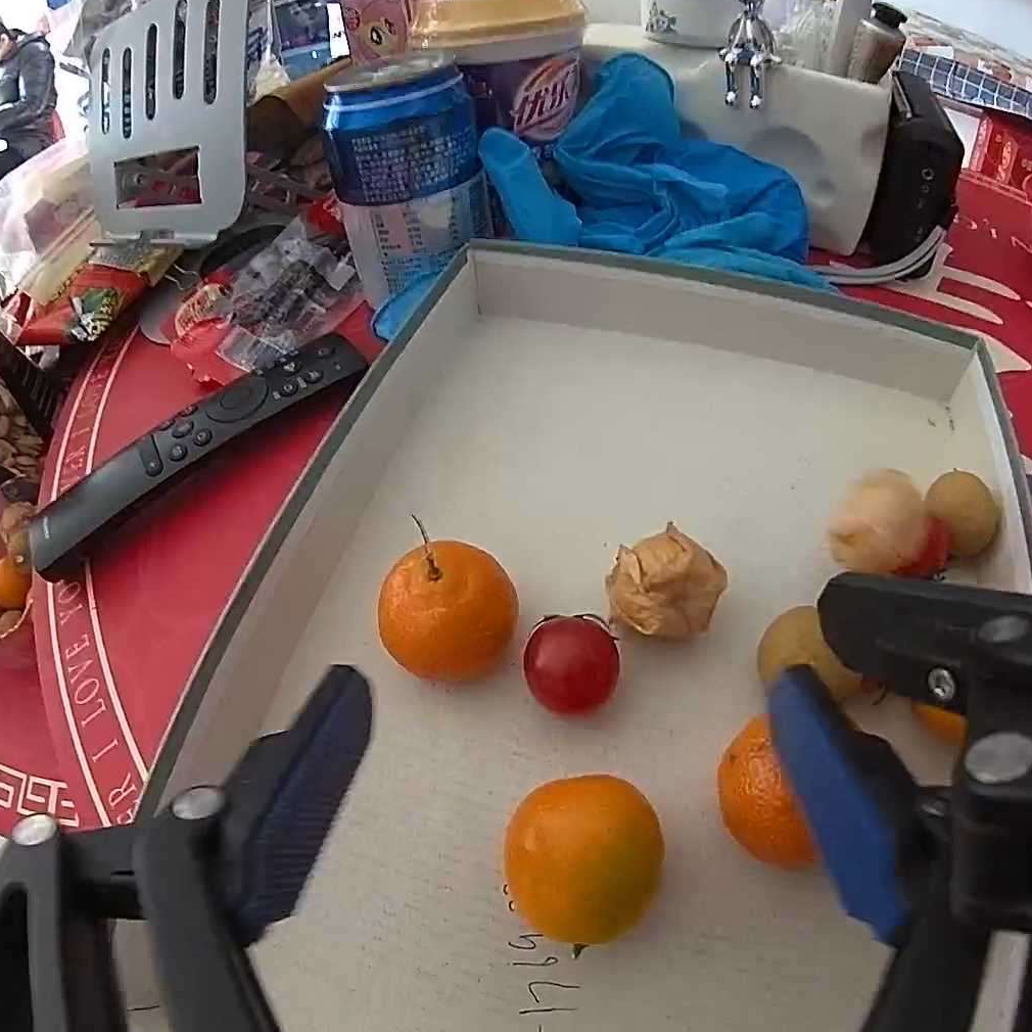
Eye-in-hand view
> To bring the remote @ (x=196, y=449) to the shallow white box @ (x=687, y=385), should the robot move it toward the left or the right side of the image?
Right.
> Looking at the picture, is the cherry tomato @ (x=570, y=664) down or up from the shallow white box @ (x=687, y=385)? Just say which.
Down.
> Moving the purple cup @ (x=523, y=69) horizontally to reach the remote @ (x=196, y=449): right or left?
Left.
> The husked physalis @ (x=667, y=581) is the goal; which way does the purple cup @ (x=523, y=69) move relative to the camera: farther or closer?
Closer.
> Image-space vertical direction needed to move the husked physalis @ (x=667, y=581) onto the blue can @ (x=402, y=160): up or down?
Up.
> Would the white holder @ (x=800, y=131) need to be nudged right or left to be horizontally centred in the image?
Left.
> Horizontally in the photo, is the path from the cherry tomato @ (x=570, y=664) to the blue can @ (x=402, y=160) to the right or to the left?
Left.
